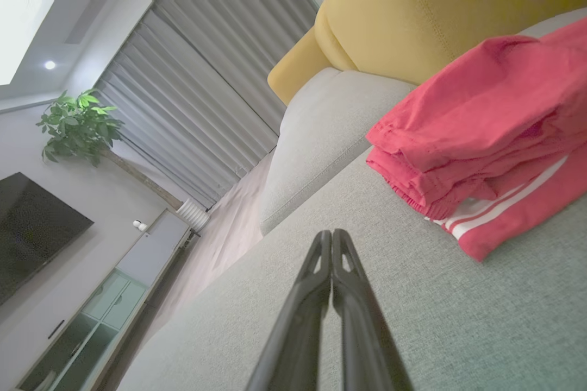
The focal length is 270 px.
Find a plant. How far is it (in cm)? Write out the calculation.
Pixel: (79, 125)
Edges: (49, 160), (102, 104)
Size in the image = √((102 − 49)² + (160 − 104)²) = 77 px
True size ≈ 80.1 cm
Distance = focal length × true size / size in the image = 270 × 80.1 / 77 = 280.9 cm
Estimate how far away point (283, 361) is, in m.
0.058
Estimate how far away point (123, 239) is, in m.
2.752
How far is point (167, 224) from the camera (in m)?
2.856
